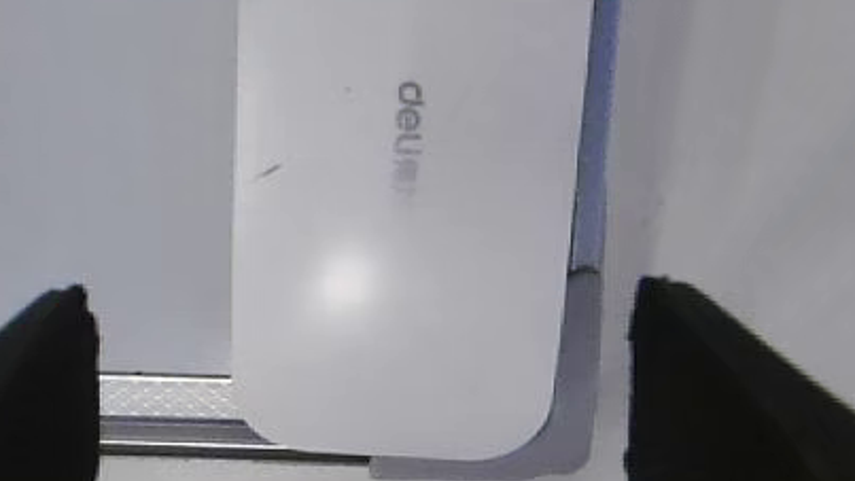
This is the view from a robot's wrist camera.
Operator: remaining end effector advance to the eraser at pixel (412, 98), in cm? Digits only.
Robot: 7
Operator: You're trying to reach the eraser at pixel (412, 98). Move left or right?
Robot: right
